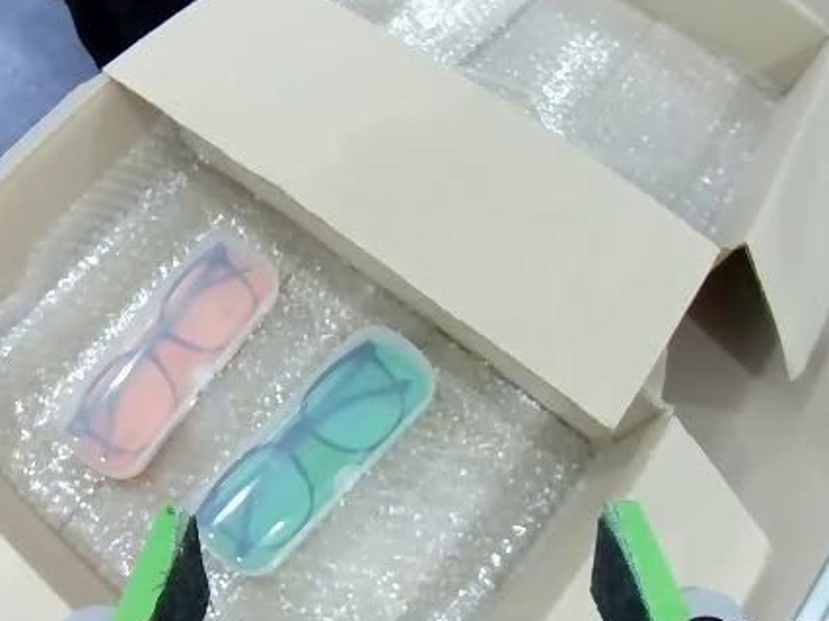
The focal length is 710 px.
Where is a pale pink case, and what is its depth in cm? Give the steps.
Pixel: (174, 357)
Opposite edges: (86, 462), (253, 250)
Apparent size = sqrt((253 - 86)^2 + (462 - 250)^2) = 270 px
Physical size ≈ 17.3 cm
Depth = focal length * physical size / apparent size = 710 * 17.3 / 270 = 45.5 cm
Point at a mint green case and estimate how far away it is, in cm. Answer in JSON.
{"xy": [314, 446], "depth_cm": 38.1}
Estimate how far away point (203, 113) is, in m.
0.384
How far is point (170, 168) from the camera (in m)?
0.473
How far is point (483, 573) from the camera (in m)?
0.391
